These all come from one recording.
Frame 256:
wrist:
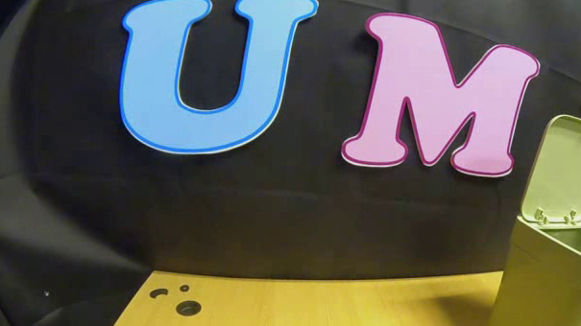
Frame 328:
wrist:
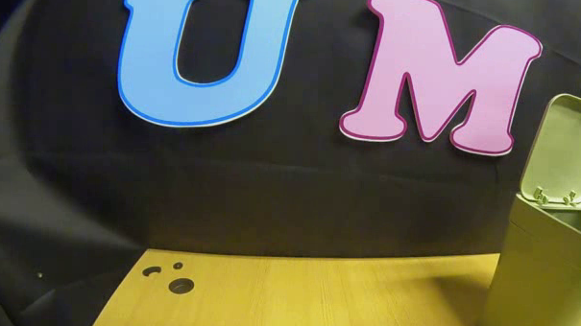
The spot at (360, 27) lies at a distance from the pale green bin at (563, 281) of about 20.5 in.
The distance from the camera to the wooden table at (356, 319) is 17.4 in.
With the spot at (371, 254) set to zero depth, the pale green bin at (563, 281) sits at -15.3 in.
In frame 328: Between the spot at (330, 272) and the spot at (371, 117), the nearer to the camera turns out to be the spot at (371, 117).
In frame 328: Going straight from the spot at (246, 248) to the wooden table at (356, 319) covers 11.3 in.
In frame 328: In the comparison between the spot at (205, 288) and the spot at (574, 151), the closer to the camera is the spot at (574, 151).
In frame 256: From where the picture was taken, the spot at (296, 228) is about 22.7 in away.
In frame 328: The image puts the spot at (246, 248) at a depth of 24.7 in.
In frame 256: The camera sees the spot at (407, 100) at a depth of 19.4 in.
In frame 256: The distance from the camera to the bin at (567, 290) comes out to 8.5 in.
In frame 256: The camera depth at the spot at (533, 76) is 18.0 in.
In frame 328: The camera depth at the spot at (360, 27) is 18.2 in.
